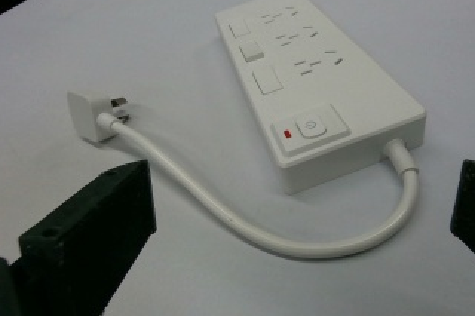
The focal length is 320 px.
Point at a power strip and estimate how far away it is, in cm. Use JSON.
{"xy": [333, 109], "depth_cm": 18.4}
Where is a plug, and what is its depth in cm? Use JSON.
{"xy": [88, 104], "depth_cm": 22.6}
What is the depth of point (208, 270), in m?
0.16
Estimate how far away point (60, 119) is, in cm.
28.3
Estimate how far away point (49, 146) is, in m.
0.26
